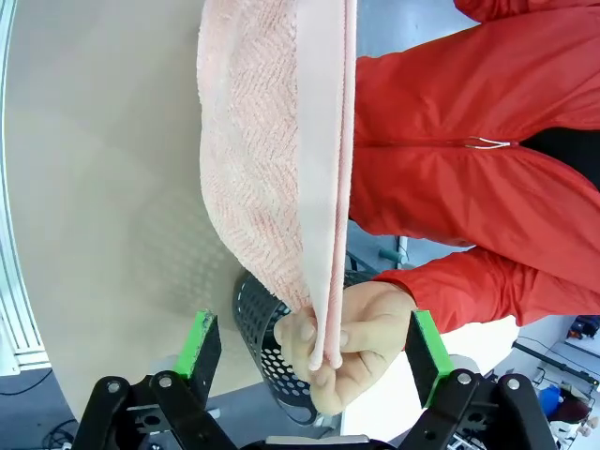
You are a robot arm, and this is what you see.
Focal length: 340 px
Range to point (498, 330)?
1309 mm.
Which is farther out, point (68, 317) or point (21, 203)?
Point (68, 317).
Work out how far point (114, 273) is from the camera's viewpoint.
523 mm.
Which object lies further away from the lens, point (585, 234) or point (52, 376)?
Point (52, 376).
